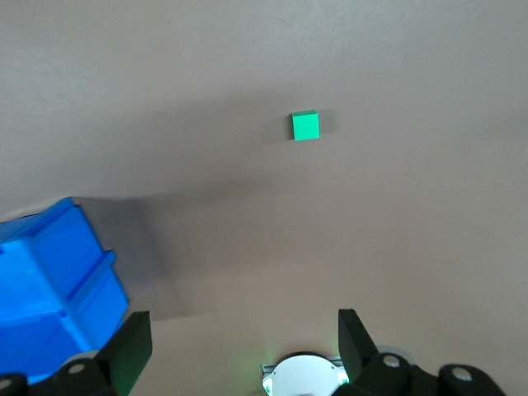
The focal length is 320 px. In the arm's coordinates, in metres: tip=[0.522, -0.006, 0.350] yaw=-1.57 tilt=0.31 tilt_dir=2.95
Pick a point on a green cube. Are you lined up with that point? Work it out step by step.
Green cube: pixel (305, 125)
Where the gripper would land: (270, 144)
Error right in the picture ~ 0.051 m
Error up in the picture ~ 0.033 m
Picture right, in the arm's axes = (cos(yaw), sin(yaw)) = (cos(-1.57), sin(-1.57)) = (0.001, -1.000)
Picture up, in the arm's axes = (-sin(yaw), cos(yaw)) = (1.000, 0.001)
Move = error right * picture right + error up * picture up = 0.051 * (0.001, -1.000) + 0.033 * (1.000, 0.001) = (0.033, -0.051) m
New position = tip + move = (0.522, -0.006) + (0.033, -0.051) = (0.555, -0.057) m
Length of the move = sqrt(0.033**2 + (-0.051)**2) = 0.061 m
Lined up (within 0.02 m)? 0.061 >= 0.02, so no
